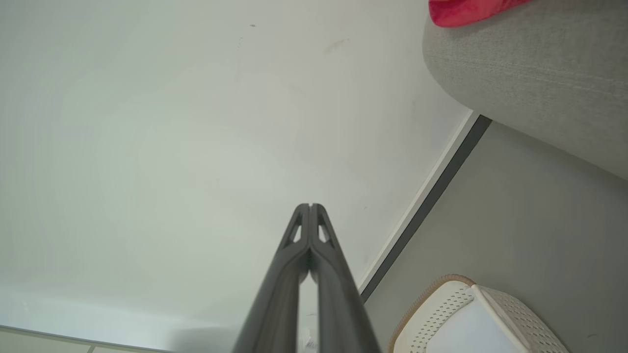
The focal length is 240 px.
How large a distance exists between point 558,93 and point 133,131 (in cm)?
70.9

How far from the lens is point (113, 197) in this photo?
24.73 inches

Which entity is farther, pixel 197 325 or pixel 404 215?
pixel 197 325

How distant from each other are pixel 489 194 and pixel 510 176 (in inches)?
2.30

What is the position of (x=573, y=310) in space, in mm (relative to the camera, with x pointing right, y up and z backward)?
(414, -186, -352)

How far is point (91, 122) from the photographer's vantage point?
522 mm

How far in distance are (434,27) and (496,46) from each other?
13.3 centimetres

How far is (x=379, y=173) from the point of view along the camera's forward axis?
641 mm

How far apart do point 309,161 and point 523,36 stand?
46.1cm

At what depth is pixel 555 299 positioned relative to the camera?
38.1 centimetres

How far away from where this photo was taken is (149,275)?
0.801m

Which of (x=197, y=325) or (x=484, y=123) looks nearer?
(x=484, y=123)

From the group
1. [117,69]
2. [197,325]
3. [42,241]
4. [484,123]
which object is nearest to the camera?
[117,69]

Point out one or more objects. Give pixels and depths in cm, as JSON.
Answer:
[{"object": "basket", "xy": [456, 303], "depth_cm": 48.1}]

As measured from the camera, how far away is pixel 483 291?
0.375 meters

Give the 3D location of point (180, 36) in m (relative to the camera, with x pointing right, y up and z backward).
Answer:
(-0.253, 0.303, -0.453)

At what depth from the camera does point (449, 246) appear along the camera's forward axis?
0.625 m

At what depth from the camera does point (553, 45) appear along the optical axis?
16.8 cm
